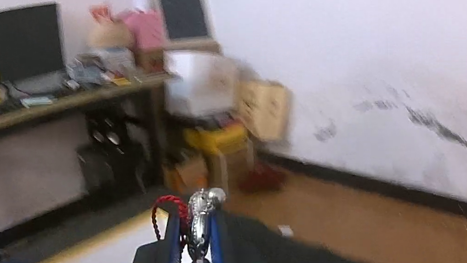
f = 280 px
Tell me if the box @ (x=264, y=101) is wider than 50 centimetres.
No.
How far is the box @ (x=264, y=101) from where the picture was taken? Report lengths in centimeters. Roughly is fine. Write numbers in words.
One hundred sixty-four centimetres.
